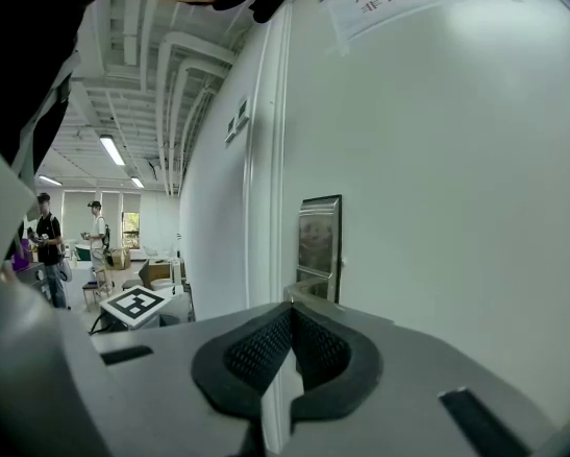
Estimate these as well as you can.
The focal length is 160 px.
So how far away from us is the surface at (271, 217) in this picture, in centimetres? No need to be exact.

Roughly 31cm

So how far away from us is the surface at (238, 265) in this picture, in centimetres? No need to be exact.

Roughly 47cm

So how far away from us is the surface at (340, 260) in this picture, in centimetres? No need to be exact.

Roughly 19cm

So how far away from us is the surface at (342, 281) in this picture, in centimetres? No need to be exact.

Roughly 19cm

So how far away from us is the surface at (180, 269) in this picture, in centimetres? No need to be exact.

Roughly 247cm

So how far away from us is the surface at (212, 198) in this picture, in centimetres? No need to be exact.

Roughly 76cm

